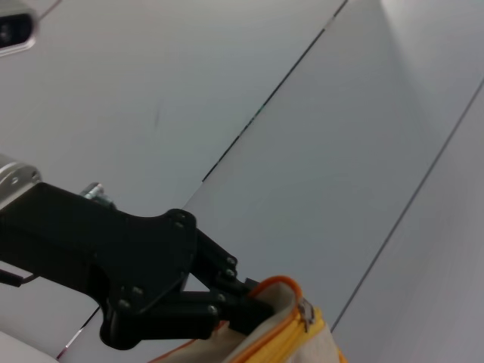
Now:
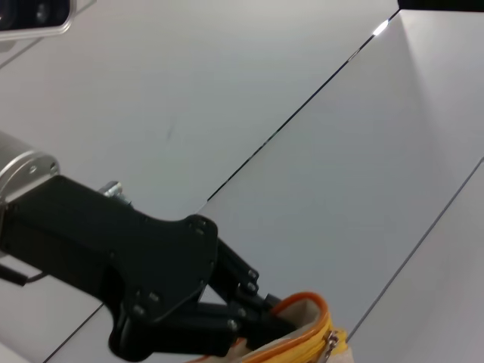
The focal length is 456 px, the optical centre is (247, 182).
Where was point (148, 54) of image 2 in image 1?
[123, 45]
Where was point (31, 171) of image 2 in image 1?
[13, 182]
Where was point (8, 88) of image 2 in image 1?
out of view
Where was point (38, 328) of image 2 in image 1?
[50, 324]
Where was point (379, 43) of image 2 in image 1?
[353, 8]
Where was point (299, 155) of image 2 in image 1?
[284, 129]
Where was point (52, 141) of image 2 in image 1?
[39, 143]
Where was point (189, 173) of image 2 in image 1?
[178, 159]
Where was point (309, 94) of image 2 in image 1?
[289, 67]
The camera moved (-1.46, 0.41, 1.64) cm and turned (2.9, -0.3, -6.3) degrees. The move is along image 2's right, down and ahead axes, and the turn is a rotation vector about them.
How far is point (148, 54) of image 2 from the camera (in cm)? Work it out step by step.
Same point in image 1: (123, 45)
Lens distortion: small
Corrected for the turn = (123, 45) rotated by (-2.9, 0.3, 6.3) degrees = (142, 58)
Shift in x = 142 − 148 = -6 px, too small to triangulate
Depth by eye ≈ 78.5 cm
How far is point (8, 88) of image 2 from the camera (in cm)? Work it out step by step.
Same point in image 1: out of view, so can't triangulate
Depth by eye ≈ 67.1 cm
